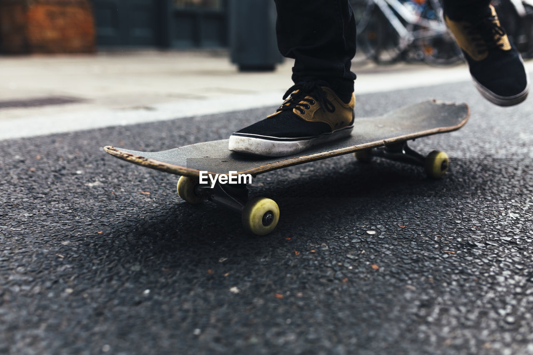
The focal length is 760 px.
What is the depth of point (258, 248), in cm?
131.9
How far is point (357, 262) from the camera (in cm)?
126.9
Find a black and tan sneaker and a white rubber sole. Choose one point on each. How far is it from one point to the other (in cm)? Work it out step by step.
Black and tan sneaker: at (298, 123), depth ≈ 150.1 cm
White rubber sole: at (281, 145), depth ≈ 145.3 cm
Difference across the image ≈ 5.8 cm
Depth difference = 150.1 - 145.3 = 4.8 cm
Total distance = √(difference across the image² + depth difference²) = √(5.8² + 4.8²) = 7.5 cm
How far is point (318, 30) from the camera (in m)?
1.56
